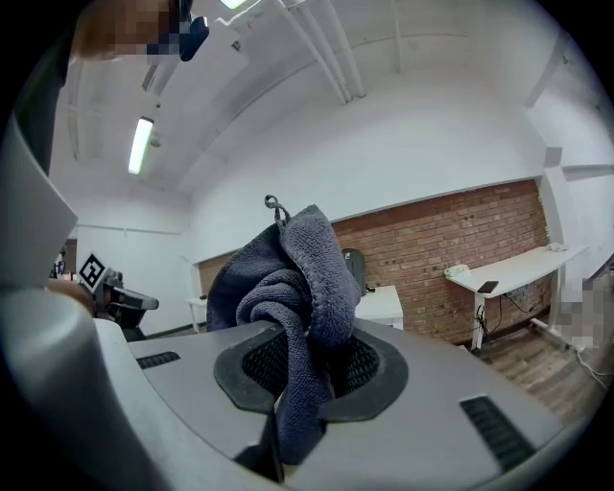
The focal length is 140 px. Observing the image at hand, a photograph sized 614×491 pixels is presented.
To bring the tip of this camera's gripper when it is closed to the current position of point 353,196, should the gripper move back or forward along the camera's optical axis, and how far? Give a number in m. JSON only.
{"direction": "forward", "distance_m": 1.081}

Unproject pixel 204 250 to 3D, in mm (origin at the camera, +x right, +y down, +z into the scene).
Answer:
(-2067, 130, 2391)

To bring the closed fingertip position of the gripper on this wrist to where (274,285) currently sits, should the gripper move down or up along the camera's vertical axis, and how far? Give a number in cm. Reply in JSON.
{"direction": "up", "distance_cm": 2.4}

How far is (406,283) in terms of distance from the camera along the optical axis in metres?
1.071

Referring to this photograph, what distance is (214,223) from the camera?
7.370ft

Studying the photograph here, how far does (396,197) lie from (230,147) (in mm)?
2601

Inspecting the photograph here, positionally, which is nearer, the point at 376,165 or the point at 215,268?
the point at 376,165

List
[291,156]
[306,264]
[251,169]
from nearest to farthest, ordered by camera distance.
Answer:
[306,264] < [291,156] < [251,169]

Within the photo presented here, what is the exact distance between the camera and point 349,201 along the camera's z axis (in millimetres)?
1201

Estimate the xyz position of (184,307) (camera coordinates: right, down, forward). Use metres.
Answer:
(-2.786, 1.373, 2.388)

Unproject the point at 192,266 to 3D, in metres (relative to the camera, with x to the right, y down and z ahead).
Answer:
(-2.734, 0.501, 2.710)

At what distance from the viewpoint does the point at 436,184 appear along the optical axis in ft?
2.874

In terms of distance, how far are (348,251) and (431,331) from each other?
1.025 meters

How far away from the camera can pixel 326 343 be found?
75 mm

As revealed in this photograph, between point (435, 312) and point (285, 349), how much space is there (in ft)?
4.665

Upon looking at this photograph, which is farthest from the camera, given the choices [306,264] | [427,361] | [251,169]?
[251,169]

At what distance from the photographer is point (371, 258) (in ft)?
4.008

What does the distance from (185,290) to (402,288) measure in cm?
387.0

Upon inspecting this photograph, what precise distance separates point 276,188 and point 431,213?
1571mm

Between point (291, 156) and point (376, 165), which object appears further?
point (291, 156)

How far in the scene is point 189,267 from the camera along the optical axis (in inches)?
105.46

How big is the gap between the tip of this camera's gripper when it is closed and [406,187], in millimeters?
1254

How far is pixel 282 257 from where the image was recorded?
0.105 m

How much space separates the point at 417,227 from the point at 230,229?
2.288 metres

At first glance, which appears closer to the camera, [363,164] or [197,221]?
[363,164]

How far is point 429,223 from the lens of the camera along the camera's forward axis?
1.013m

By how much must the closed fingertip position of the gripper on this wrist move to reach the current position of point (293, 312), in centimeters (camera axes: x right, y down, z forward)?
(-0.6, -0.8, -1.7)
